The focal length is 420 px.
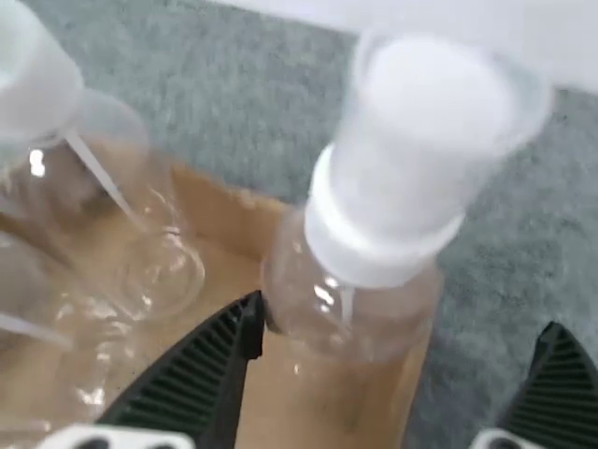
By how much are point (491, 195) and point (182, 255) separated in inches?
5.97

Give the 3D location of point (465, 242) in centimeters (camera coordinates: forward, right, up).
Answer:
(19.9, 7.4, -0.8)

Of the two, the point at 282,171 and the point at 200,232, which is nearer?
the point at 200,232

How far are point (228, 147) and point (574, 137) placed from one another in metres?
0.187

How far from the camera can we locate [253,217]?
0.160 meters

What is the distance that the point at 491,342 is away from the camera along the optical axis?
0.585ft

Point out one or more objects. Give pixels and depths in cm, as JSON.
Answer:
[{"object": "brown cardboard box", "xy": [307, 403], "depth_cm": 16.4}]

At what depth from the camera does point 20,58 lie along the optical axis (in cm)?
7.6

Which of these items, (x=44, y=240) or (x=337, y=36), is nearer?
(x=44, y=240)

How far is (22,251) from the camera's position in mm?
178

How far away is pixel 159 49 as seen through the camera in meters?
0.250

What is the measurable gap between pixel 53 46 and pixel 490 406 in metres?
0.183

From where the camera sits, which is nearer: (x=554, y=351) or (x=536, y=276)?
(x=554, y=351)

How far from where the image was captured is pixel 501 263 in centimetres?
19.5

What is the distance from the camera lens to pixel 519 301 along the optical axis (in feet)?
0.614

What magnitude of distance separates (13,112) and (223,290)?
11.4 cm

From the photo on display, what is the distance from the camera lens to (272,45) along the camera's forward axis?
255mm

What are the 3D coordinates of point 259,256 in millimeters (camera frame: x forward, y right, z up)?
(186, -22, -14)
